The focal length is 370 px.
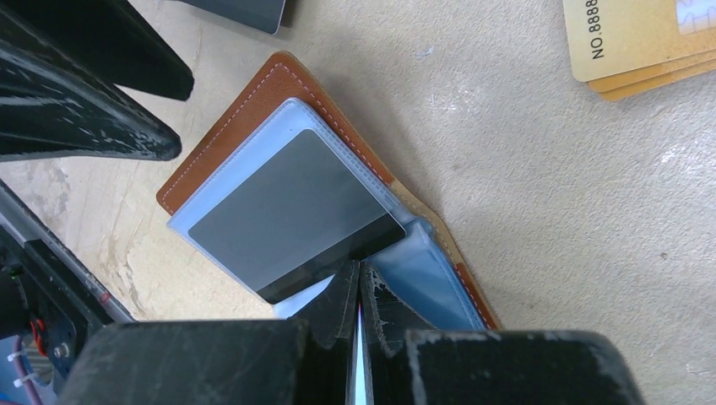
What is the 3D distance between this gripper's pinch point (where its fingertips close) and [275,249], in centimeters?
3.7

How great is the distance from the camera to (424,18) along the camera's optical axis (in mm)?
134

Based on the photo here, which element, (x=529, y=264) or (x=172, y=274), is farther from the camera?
(x=172, y=274)

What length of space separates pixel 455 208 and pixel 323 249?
5.4 cm

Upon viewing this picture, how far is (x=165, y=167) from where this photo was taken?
22.9cm

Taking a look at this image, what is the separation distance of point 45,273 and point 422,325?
16.25 inches

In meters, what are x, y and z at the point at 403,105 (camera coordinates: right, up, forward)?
(0.015, 0.040, 0.143)

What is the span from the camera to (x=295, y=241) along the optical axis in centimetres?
15.0

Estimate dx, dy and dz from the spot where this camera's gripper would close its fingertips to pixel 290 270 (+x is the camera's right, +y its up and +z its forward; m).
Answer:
(-0.031, -0.001, 0.011)

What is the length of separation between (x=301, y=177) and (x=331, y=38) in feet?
0.216

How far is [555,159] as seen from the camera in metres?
0.119

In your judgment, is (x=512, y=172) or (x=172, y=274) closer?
(x=512, y=172)

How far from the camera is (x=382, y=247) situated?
0.461ft

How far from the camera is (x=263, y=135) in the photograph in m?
0.126

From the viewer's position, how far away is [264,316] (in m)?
0.203

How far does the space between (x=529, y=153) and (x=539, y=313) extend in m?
0.056

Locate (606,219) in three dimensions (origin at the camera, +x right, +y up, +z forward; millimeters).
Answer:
(76, -4, 114)

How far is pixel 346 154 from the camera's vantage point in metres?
0.125

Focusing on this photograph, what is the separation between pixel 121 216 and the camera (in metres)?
0.267

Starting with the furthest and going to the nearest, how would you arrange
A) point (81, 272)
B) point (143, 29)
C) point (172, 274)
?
point (81, 272), point (172, 274), point (143, 29)

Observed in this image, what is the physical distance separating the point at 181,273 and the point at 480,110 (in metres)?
0.207

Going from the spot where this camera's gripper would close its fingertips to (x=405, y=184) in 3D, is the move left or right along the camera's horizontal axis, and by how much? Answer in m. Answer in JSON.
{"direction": "right", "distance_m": 0.018}

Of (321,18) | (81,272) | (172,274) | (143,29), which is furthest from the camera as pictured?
(81,272)

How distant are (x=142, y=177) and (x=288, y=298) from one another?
0.495 feet

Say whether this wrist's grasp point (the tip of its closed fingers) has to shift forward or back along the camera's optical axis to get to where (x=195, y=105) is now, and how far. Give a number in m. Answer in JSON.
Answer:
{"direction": "forward", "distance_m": 0.058}

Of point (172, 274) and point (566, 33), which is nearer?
point (566, 33)

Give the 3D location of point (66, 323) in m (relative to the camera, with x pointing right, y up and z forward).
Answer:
(-0.260, -0.101, 0.315)
